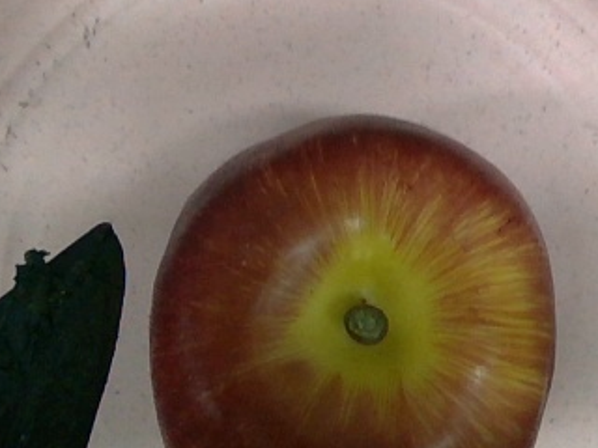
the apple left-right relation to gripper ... left
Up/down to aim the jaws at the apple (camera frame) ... down
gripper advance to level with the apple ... 7 millimetres
